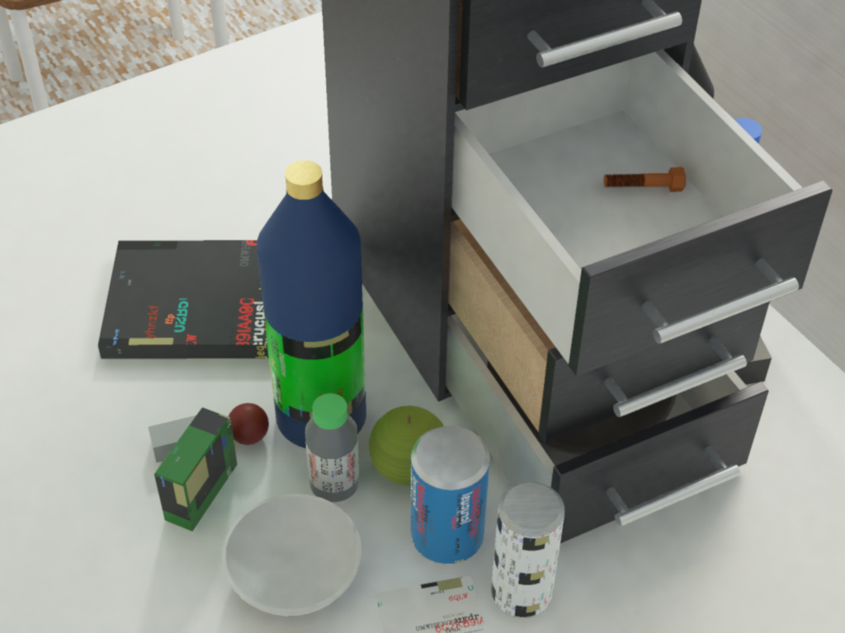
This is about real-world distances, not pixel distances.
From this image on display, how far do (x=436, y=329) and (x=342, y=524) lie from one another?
201 millimetres

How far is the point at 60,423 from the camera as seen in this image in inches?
51.83

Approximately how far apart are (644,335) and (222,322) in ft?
1.643

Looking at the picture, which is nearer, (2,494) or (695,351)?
(695,351)

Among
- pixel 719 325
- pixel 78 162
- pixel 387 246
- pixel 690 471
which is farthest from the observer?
pixel 78 162

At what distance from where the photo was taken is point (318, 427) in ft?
3.921

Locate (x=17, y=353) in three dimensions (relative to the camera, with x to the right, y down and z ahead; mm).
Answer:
(-407, 37, 1376)

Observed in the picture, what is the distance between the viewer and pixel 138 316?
138.3cm

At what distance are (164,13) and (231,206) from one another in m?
1.874

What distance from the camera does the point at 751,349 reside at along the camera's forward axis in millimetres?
1194

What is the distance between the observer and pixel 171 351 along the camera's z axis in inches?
53.74

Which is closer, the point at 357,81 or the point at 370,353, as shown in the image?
the point at 357,81

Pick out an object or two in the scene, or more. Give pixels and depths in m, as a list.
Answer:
- bottle (332, 449): 1.200 m
- box (196, 469): 1.198 m

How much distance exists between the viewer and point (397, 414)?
1243mm

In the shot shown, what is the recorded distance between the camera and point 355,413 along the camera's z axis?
50.56 inches

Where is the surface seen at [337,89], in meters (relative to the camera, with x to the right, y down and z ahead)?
(-0.081, -0.217, 1.305)

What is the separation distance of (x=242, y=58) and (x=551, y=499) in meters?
0.837

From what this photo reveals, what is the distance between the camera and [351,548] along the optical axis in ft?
3.942
